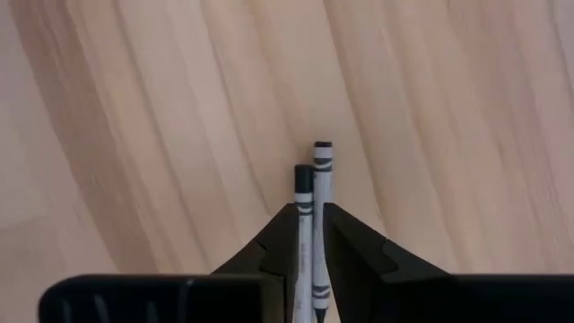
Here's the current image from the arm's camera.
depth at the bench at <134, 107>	0.14 m
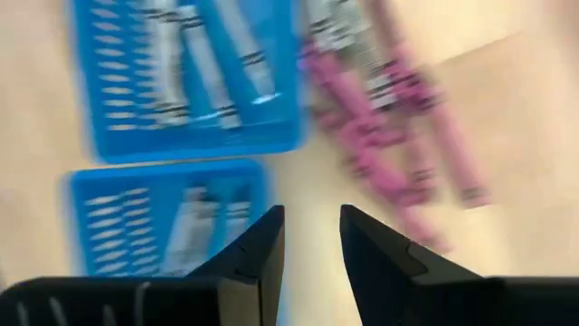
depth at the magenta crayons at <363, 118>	0.18 m
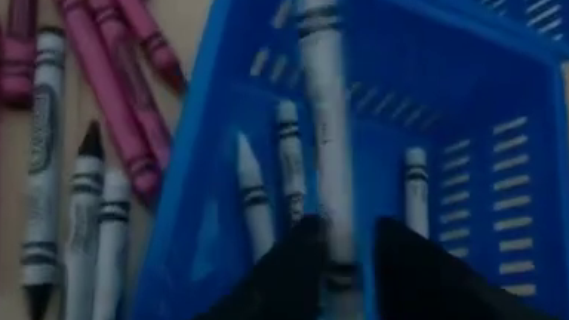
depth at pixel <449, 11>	0.14 m
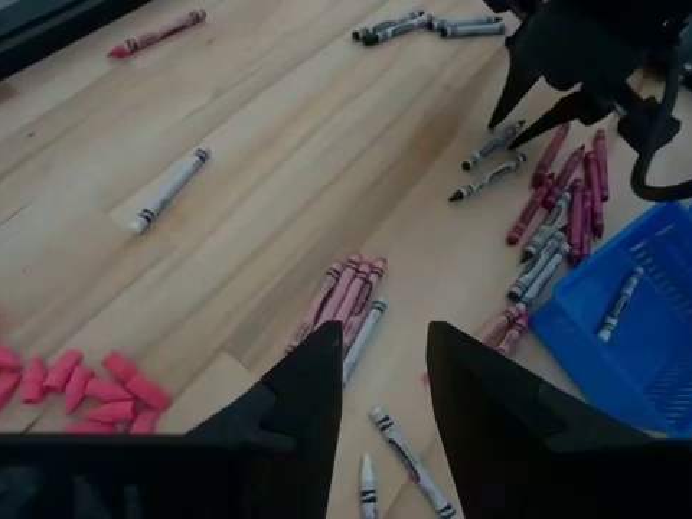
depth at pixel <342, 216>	0.35 m
